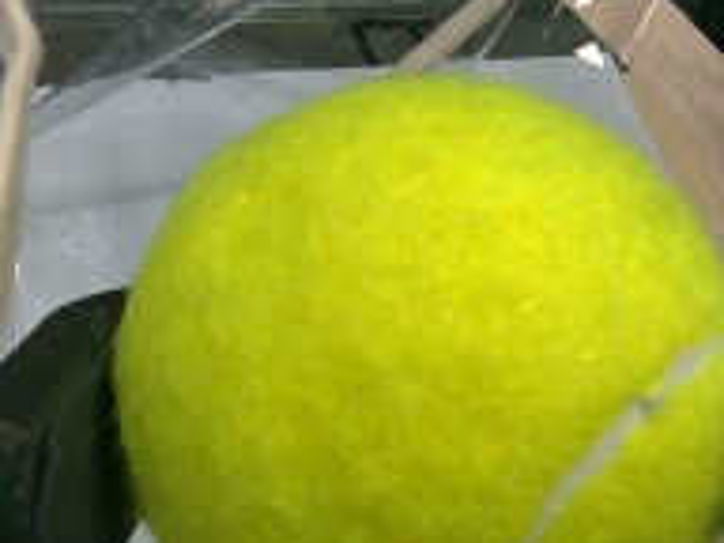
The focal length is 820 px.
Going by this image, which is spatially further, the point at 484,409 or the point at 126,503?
the point at 126,503

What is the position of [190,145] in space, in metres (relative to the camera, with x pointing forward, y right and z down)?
(0.365, -0.077, -0.056)

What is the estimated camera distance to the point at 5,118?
116 millimetres

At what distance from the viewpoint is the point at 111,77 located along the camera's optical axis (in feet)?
0.834

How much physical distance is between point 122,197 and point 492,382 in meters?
0.307

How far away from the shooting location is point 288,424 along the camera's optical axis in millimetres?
68

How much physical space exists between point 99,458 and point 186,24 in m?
0.179

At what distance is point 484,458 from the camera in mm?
65

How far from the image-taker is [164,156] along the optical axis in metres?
0.359

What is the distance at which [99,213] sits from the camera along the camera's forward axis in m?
0.343

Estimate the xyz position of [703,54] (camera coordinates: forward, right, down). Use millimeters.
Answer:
(282, 116, -73)

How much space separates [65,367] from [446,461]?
0.125 feet

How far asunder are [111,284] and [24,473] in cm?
27.4

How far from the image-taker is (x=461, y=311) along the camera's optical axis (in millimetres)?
66

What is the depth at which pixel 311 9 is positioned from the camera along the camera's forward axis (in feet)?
4.385

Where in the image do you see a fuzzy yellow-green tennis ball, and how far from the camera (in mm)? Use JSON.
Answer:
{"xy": [427, 390], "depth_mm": 65}

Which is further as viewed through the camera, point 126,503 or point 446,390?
point 126,503
